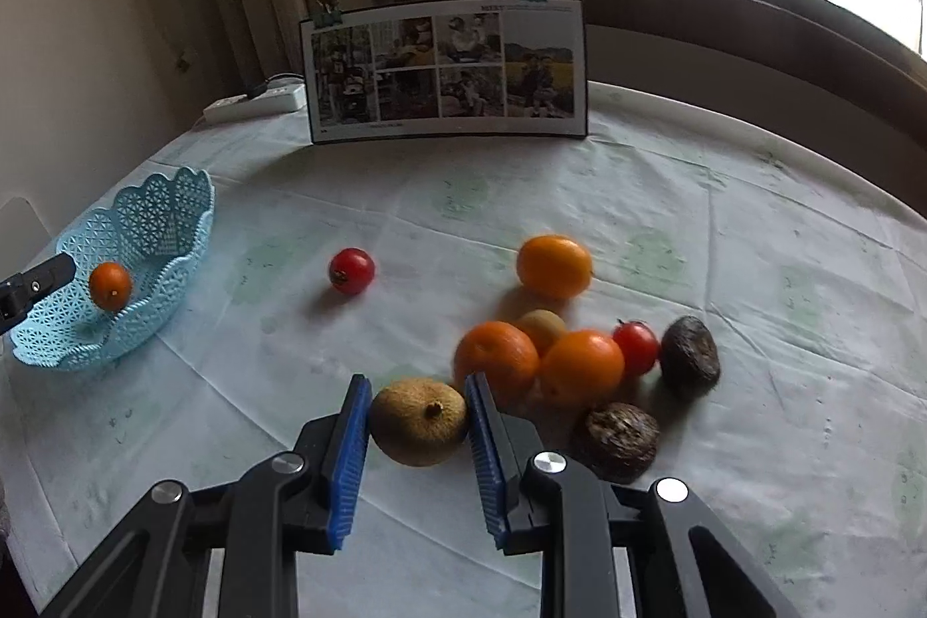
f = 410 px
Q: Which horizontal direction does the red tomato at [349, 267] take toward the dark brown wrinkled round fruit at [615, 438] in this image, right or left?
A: right
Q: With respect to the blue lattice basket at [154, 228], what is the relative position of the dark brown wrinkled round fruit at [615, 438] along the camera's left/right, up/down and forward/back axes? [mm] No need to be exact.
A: right 327mm / down 112mm / back 182mm
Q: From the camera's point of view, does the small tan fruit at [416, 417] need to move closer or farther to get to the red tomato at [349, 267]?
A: farther
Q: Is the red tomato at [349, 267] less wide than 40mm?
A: yes
